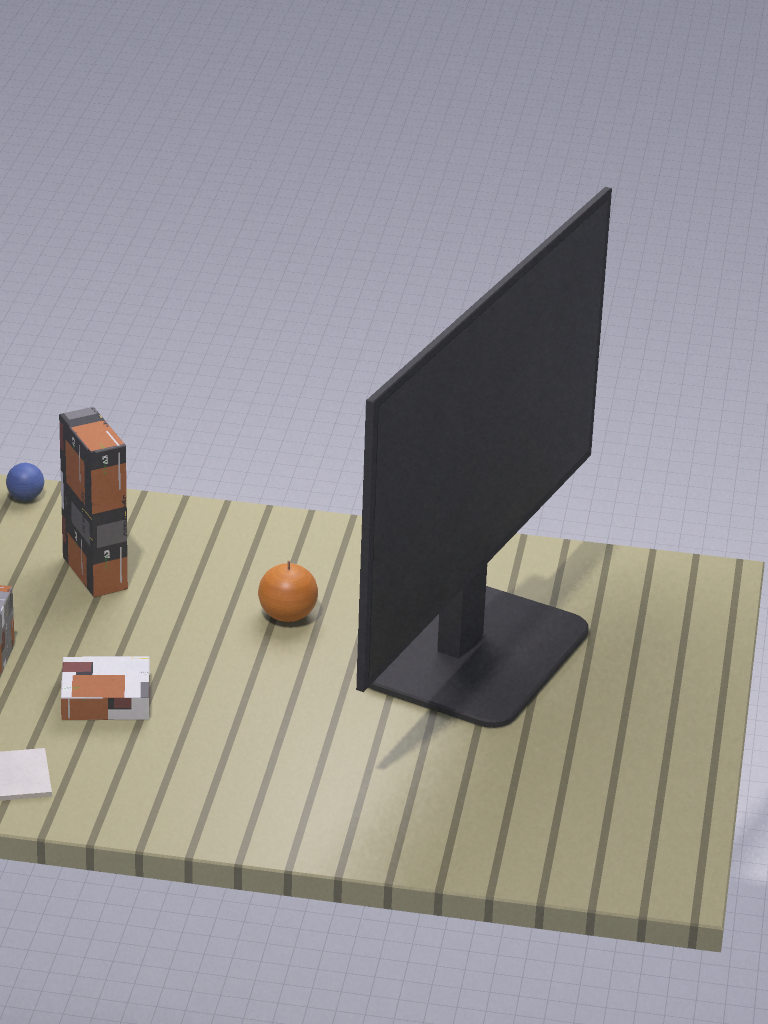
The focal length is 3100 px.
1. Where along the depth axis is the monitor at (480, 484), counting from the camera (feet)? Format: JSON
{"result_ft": 10.0}
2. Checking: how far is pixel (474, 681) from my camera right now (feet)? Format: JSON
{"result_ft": 10.2}
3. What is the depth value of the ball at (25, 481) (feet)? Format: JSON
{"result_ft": 11.0}
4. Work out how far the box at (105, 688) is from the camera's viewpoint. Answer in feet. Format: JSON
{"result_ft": 10.0}
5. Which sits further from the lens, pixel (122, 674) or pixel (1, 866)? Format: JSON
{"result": "pixel (1, 866)"}
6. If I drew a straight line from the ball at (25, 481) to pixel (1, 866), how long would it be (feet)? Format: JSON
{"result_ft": 2.6}
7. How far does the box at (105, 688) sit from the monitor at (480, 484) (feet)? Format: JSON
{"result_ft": 1.4}
